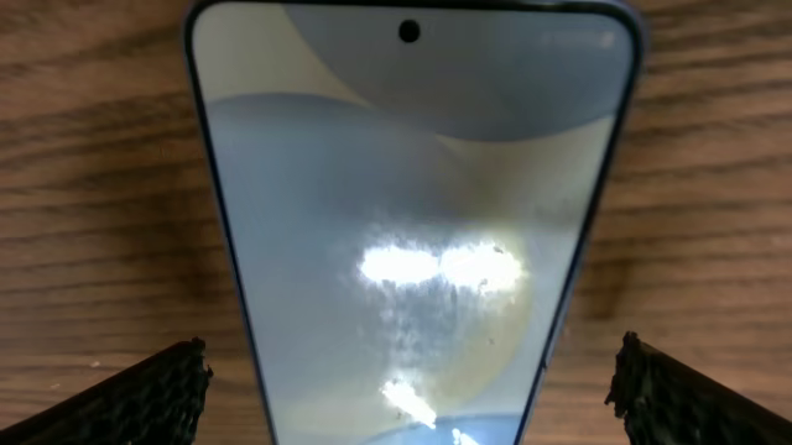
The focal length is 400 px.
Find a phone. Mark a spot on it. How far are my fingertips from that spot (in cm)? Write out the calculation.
Where the fingertips would meet: pixel (393, 365), depth ≈ 9.5 cm
Phone: pixel (408, 223), depth ≈ 8.1 cm
Forward = object depth − fingertip depth = 8.1 − 9.5 = -1.4 cm
Right of the fingertips ≈ 0.3 cm
Down from the fingertips ≈ -3.4 cm
Straight-line distance = √(forward² + right² + down²) = √((-1.4)² + 0.3² + (-3.4)²) = 3.7 cm
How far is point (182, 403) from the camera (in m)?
0.08
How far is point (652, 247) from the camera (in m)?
0.09
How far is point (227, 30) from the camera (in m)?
0.07
